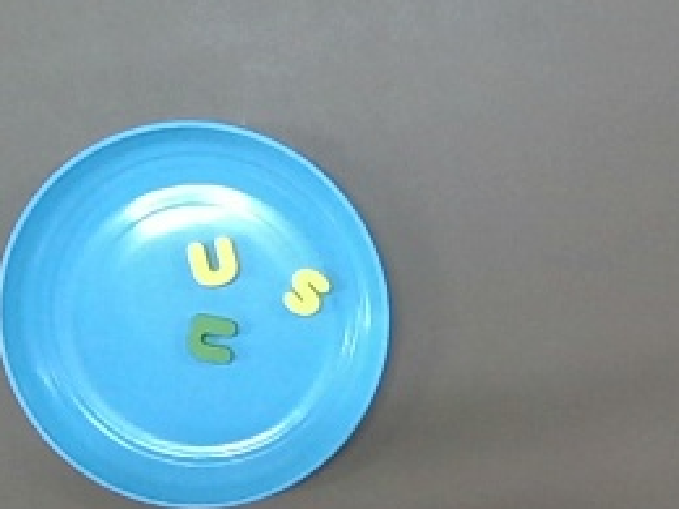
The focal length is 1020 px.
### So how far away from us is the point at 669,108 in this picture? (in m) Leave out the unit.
0.534

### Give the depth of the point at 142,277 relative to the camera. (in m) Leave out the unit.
0.530

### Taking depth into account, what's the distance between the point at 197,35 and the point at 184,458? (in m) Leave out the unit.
0.218

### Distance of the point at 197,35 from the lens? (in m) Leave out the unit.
0.532

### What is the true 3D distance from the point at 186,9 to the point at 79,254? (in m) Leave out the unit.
0.136

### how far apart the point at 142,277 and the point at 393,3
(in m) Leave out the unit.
0.190

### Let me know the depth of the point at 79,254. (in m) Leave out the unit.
0.528

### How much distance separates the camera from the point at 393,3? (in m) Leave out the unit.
0.531

